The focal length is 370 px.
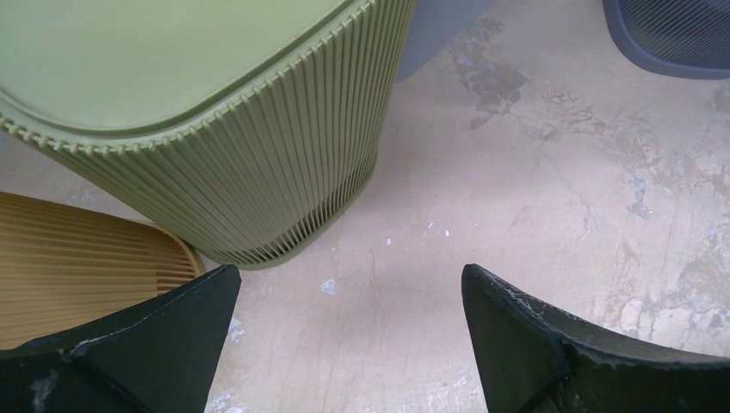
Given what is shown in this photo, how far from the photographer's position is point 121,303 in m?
0.244

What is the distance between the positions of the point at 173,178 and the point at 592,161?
1.689 feet

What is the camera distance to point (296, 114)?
0.164 m

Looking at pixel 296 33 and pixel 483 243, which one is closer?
pixel 296 33

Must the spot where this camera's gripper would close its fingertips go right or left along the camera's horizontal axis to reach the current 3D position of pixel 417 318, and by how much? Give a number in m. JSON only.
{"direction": "right", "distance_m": 0.061}

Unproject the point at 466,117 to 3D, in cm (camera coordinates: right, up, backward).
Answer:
(12.4, 12.0, -47.8)

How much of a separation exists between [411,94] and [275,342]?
336mm

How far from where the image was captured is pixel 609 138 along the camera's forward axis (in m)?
0.504

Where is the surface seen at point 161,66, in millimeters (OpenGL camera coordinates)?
(-72, 50, -127)

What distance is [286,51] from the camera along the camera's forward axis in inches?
5.26

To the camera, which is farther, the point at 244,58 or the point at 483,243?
the point at 483,243

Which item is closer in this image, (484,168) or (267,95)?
(267,95)

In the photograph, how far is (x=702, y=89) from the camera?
0.545 m

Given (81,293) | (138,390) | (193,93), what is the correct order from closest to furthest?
(138,390), (193,93), (81,293)

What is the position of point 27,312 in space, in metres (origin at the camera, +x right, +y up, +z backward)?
(-0.159, -0.047, -0.170)

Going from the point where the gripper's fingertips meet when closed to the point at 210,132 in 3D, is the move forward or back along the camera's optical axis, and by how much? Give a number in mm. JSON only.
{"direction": "back", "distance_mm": 19}

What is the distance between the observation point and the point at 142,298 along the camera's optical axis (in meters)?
0.270

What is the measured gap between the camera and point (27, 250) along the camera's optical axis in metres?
0.178

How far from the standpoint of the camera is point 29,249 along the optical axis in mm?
180

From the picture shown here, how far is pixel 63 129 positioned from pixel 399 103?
38.9 centimetres

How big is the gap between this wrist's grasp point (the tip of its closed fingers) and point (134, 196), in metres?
0.101

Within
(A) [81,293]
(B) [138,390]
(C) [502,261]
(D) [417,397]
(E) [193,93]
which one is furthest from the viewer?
(C) [502,261]

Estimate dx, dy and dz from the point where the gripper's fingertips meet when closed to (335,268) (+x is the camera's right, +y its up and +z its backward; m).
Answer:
(-0.032, -0.042, -0.268)

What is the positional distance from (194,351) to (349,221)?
1.065 ft

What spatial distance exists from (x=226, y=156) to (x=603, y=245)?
48.4 centimetres

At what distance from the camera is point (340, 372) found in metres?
0.396

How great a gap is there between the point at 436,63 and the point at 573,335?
0.468 metres
